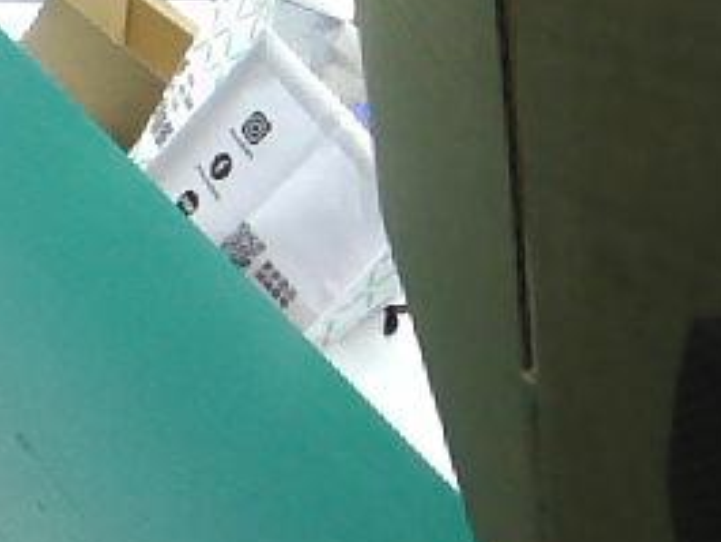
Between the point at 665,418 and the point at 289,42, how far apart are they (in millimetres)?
1150

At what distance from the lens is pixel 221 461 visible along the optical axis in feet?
2.43

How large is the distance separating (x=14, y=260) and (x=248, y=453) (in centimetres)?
16.8

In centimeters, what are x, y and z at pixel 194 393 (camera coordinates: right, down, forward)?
(-9.4, 6.9, 77.2)

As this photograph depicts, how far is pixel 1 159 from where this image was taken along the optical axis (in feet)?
2.67

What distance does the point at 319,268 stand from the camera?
3.512 ft

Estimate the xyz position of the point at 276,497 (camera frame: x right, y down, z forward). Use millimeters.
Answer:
(-47, 121, 751)

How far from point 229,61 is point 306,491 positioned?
0.47m

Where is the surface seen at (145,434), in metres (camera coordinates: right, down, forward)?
(-0.111, 0.085, 0.708)

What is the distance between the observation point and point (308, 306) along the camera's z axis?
1.07 m

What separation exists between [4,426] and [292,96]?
0.51 meters

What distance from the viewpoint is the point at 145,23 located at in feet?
5.25

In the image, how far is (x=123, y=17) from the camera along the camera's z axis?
1576mm

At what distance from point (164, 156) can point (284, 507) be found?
46.9 centimetres

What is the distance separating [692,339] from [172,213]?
2.678ft

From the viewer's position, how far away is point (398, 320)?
1308 mm

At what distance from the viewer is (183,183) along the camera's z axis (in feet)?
3.70

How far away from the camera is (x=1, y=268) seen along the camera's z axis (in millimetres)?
725
